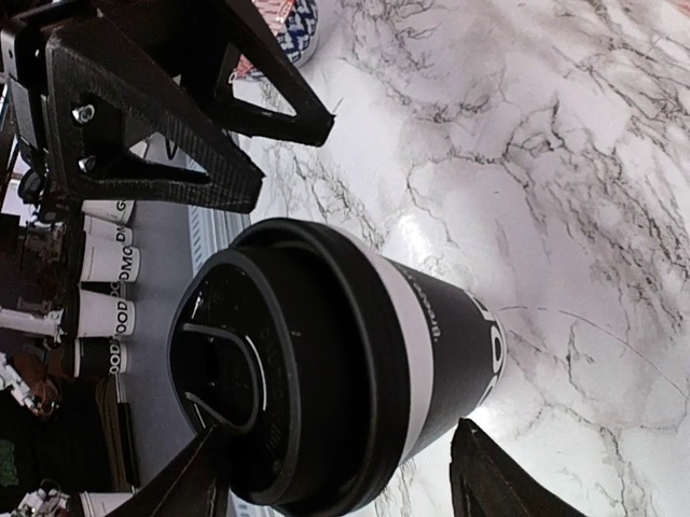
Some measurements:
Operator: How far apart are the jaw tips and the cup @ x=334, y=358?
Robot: 39 mm
